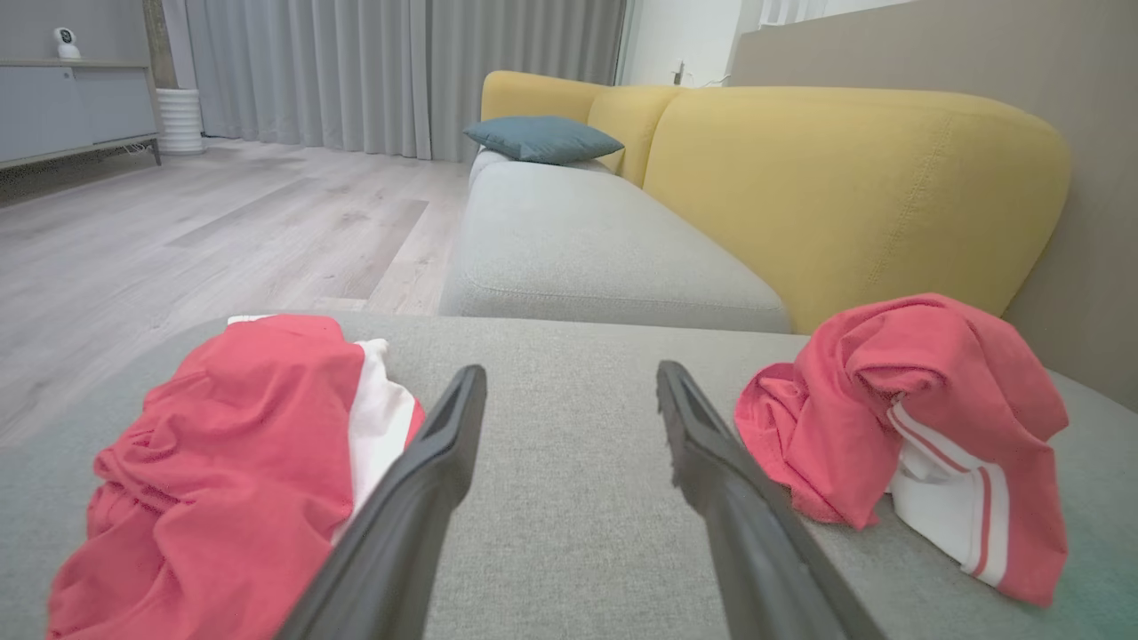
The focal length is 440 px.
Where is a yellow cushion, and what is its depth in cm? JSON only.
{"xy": [878, 194], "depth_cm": 61.1}
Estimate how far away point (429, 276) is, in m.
1.435
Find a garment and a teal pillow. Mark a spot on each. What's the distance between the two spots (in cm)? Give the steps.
Garment: at (910, 407), depth ≈ 22.6 cm
Teal pillow: at (539, 139), depth ≈ 159.2 cm
Gap across the image ≈ 82.3 cm
Depth gap = 159.2 - 22.6 = 136.6 cm
Total distance = sqrt(gap across the image^2 + depth gap^2) = sqrt(82.3^2 + 136.6^2) = 159.5 cm
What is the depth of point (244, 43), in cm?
290.8
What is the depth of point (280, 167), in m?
2.542
